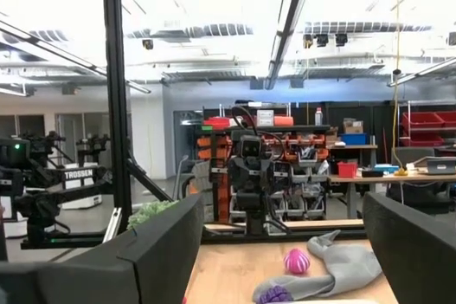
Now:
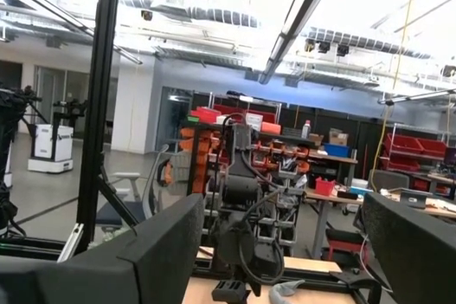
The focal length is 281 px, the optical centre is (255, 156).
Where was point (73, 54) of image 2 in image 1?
[87, 96]
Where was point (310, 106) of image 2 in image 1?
[319, 101]
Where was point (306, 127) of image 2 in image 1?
[319, 115]
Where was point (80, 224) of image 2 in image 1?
[118, 208]
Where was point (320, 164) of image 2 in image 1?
[340, 155]
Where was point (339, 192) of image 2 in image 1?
[363, 172]
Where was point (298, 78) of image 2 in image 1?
[302, 77]
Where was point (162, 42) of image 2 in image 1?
[166, 67]
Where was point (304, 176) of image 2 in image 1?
[324, 162]
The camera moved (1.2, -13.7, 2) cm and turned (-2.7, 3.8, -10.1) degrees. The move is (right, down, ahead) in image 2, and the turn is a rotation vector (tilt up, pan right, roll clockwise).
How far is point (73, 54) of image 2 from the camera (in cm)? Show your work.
Same point in image 1: (87, 96)
Lens distortion: small
Without the rotation = (87, 96) rotated by (2.7, -3.8, 10.1) degrees = (73, 47)
Parallax in y = 47 - 54 = -7 px, too small to triangulate
Estimated depth ≈ 453.8 cm
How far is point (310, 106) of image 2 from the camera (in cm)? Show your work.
Same point in image 1: (319, 101)
Lens distortion: small
Without the rotation = (319, 101) rotated by (2.7, -3.8, 10.1) degrees = (310, 98)
Parallax in y = 98 - 106 = -8 px, too small to triangulate
Estimated depth ≈ 495.3 cm
